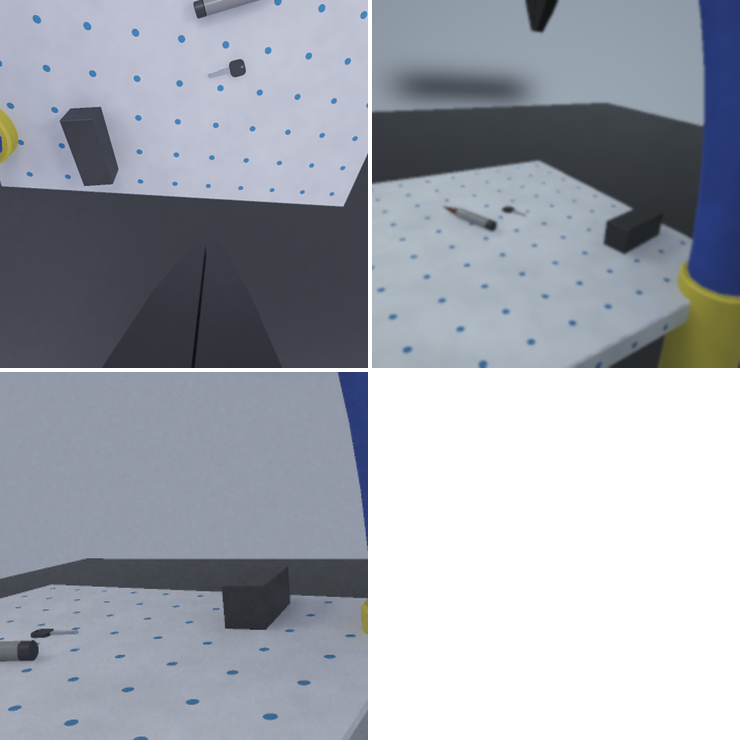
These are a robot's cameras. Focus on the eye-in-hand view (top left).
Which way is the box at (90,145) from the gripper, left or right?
left
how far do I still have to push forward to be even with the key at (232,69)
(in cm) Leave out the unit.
27.3
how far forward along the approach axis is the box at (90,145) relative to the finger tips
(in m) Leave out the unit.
0.221
